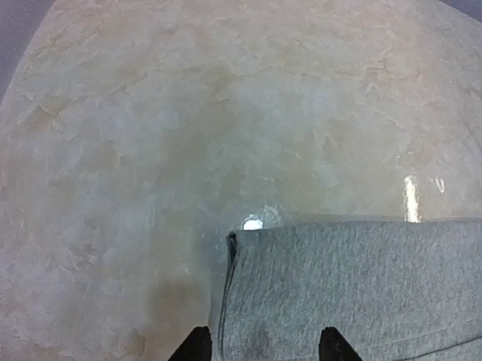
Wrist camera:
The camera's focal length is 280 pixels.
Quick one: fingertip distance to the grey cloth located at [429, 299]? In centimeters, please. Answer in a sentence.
The grey cloth located at [429, 299] is 18.0 centimetres away.
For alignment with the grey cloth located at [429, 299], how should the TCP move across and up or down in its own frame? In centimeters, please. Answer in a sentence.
The in-plane displacement from the gripper axis to the grey cloth located at [429, 299] amounts to 13.9 centimetres right and 7.8 centimetres down.
